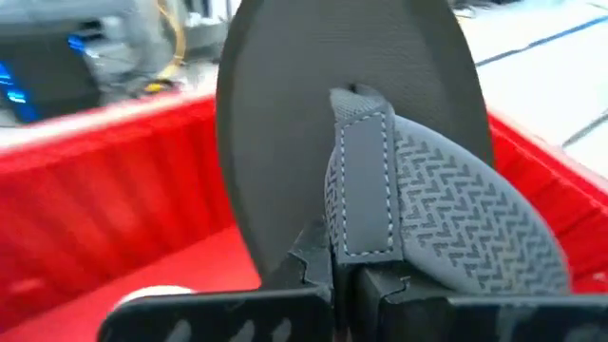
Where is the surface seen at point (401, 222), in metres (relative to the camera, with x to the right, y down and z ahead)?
(0.023, 0.012, 0.075)

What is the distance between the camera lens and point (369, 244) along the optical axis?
0.246ft

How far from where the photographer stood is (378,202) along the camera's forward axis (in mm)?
78

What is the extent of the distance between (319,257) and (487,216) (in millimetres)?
41

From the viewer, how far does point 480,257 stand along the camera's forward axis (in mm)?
70

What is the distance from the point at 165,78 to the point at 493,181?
2.491 meters

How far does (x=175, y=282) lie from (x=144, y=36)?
2409 millimetres

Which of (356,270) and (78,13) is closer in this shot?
(356,270)

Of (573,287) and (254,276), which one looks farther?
(254,276)

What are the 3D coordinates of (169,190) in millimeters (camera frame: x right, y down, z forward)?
(-129, 16, 289)

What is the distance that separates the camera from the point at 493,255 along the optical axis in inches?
2.76

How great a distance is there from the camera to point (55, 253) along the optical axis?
0.263m

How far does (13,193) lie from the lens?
0.685 feet

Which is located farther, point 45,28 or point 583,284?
point 45,28

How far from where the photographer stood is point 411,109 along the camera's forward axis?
115 mm

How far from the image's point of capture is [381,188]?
79mm

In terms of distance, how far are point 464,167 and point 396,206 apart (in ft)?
0.063
